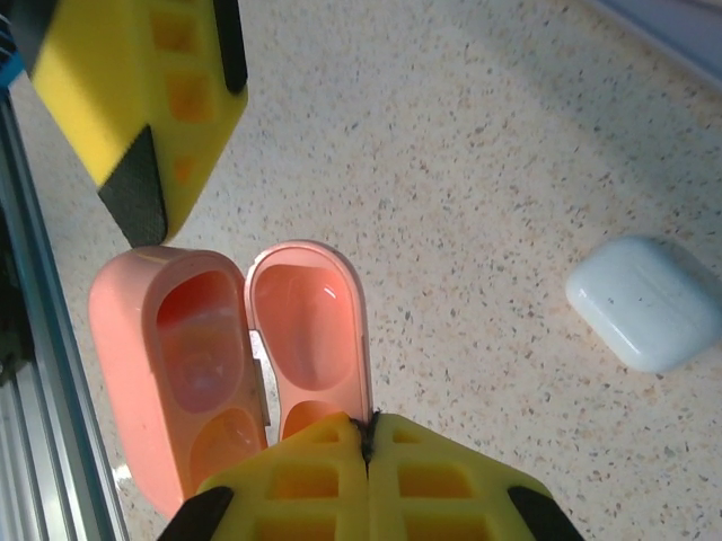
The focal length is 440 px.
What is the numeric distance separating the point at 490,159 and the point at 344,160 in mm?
96

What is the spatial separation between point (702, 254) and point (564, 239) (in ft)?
0.19

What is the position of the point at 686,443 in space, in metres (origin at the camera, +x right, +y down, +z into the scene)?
(0.141, 0.074, 0.190)

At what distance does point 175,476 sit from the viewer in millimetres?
88

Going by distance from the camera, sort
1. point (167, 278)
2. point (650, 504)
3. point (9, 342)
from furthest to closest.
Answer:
1. point (9, 342)
2. point (650, 504)
3. point (167, 278)

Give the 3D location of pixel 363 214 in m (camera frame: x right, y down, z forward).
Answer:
(0.001, -0.039, 0.283)

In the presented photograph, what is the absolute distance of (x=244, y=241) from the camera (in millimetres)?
320

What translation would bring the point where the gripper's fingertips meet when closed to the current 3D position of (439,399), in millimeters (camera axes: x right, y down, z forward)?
(40, 33, 146)

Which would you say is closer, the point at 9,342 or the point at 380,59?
the point at 380,59

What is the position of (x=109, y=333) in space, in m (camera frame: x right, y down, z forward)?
(-0.048, 0.011, 0.084)

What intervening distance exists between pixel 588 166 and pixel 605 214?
2.8 cm

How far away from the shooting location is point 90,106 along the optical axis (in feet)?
0.29

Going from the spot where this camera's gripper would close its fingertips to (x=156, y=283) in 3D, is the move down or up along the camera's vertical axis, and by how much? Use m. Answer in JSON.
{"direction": "up", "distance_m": 0.033}

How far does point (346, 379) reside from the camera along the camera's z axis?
8.4 centimetres

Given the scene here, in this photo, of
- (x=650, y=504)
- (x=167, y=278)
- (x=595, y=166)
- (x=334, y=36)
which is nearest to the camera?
(x=167, y=278)

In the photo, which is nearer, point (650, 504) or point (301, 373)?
point (301, 373)

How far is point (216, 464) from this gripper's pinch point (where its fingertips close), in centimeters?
3.4

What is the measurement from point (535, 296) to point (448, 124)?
4.65 inches

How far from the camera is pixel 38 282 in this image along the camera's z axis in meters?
0.42

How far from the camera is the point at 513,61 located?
262 millimetres

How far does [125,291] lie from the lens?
80mm

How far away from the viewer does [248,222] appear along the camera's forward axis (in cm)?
32.2

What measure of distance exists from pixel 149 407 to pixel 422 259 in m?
0.19

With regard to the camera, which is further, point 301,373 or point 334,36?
point 334,36

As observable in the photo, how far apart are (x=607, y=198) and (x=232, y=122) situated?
0.656 ft

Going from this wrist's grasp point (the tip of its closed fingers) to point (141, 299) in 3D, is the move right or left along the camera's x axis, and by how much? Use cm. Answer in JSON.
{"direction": "left", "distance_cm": 4.1}

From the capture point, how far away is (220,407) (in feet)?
0.31
